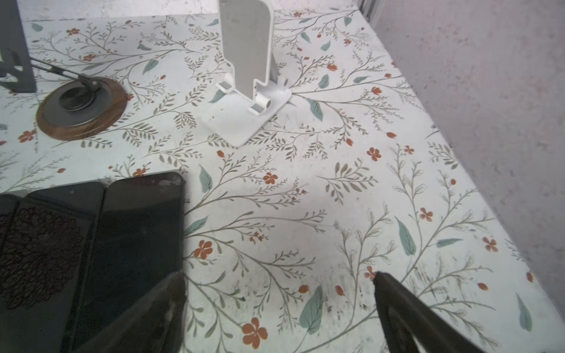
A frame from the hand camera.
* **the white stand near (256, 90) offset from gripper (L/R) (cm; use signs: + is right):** -2.4
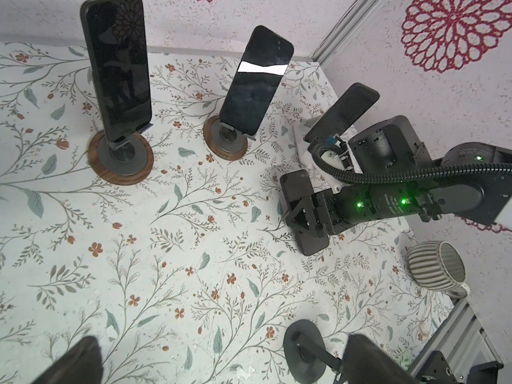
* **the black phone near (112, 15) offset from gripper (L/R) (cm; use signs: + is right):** -10.8
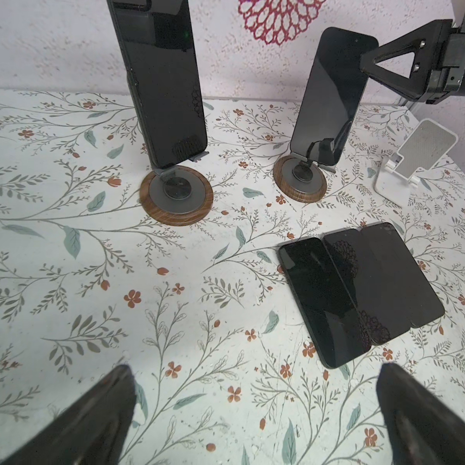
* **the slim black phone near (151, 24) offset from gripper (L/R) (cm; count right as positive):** -8.8
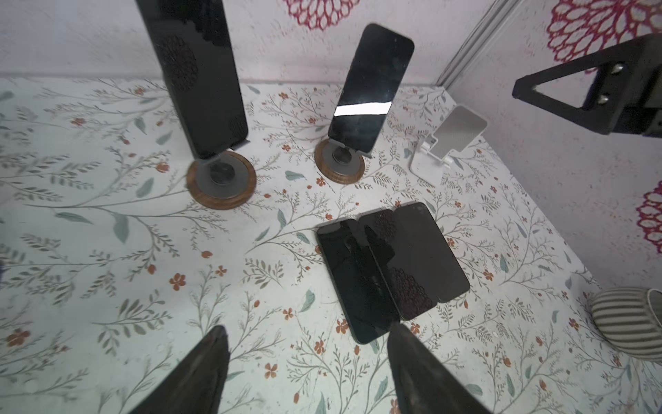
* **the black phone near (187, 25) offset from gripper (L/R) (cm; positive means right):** -10.4
